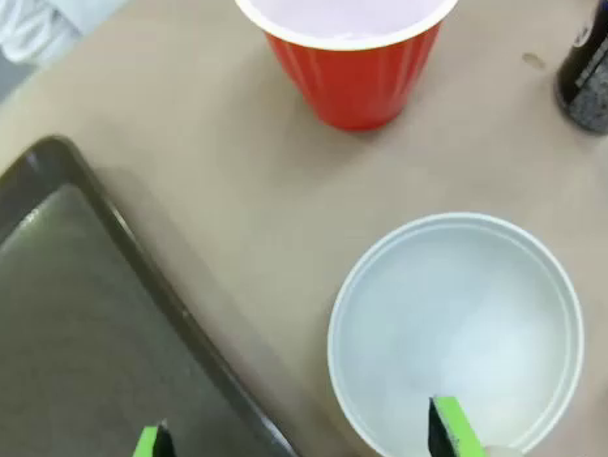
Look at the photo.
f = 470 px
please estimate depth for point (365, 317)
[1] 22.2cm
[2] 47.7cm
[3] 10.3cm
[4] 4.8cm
1
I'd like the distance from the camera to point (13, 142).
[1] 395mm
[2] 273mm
2
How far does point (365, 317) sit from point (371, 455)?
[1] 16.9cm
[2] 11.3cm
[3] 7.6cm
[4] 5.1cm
3
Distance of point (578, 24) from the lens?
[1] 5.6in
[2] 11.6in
2
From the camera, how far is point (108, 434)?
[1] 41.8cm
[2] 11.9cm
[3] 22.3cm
3
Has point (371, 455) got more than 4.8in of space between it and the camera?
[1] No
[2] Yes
2
